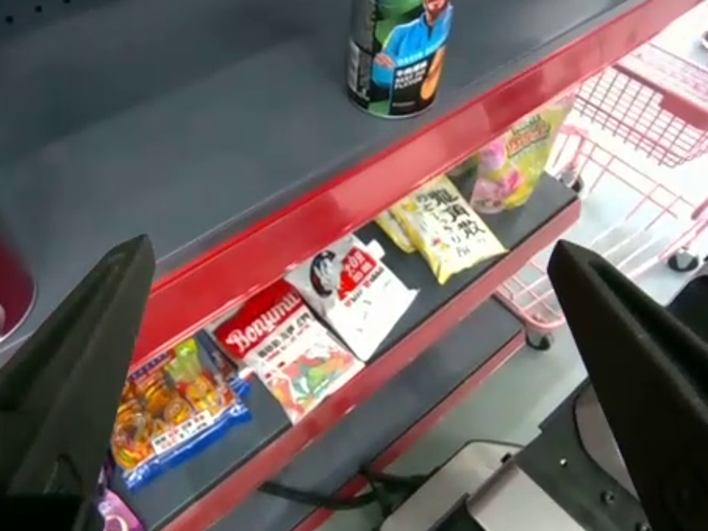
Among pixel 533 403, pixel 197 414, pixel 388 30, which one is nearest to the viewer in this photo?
pixel 388 30

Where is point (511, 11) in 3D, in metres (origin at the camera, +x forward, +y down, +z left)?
(0.458, -0.220, -0.136)

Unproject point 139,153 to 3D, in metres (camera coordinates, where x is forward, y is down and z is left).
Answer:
(0.336, -0.075, 0.144)

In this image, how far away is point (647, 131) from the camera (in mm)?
828

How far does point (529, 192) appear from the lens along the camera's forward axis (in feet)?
2.945

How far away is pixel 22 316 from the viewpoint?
25.3cm

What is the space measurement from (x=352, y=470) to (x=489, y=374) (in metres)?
0.411

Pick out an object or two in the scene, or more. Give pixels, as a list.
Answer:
- pink wire cart (668,105)

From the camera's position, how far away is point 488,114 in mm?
396

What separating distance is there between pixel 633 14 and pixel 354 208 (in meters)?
0.330

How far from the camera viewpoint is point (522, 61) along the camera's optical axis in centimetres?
41.1

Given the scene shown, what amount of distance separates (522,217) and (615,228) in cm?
76.8

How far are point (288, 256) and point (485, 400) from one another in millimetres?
1063

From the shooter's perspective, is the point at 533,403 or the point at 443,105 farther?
the point at 533,403

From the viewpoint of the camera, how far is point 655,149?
839 mm

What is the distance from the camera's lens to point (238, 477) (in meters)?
0.617

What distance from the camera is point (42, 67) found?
0.390 meters

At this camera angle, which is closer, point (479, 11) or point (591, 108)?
point (479, 11)
